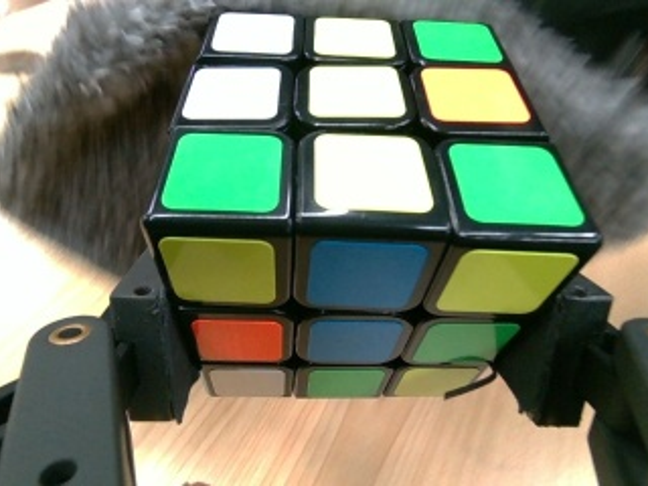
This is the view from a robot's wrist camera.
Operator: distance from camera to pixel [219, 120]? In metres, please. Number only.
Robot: 0.070
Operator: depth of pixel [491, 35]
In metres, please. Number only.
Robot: 0.097
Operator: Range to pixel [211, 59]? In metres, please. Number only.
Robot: 0.080
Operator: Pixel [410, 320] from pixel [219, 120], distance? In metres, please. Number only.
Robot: 0.048
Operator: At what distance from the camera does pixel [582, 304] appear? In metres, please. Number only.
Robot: 0.075
